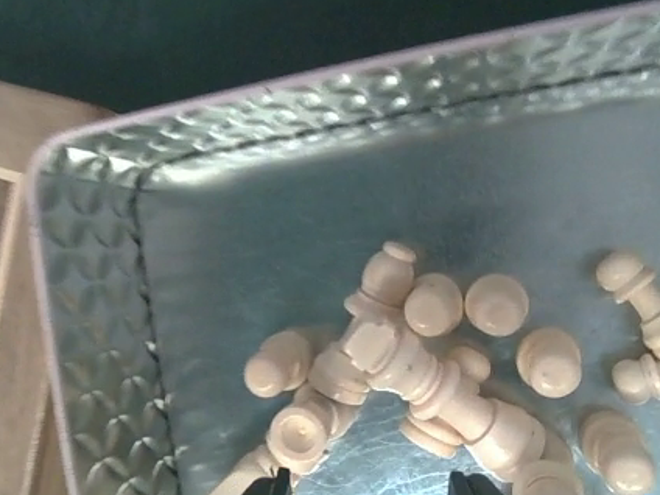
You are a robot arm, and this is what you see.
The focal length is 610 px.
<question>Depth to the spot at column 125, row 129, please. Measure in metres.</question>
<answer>about 0.143 m</answer>
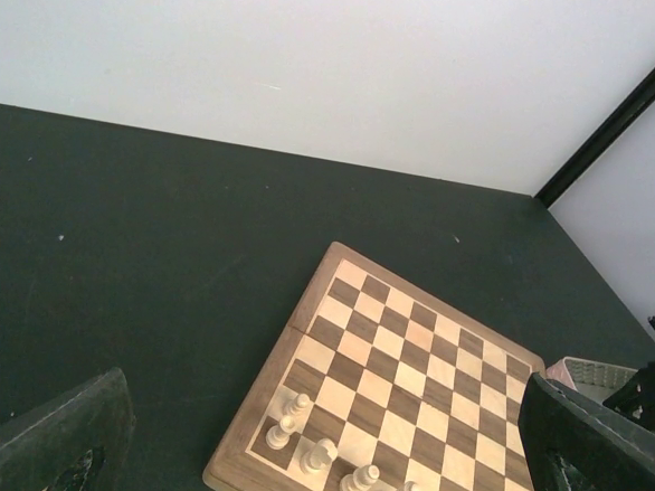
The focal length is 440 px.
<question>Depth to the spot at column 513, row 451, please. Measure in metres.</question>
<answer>about 0.401 m</answer>
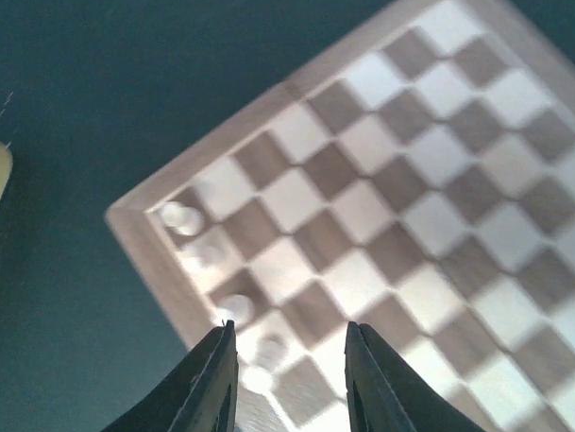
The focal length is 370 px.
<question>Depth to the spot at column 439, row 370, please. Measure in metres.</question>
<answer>about 0.200 m</answer>
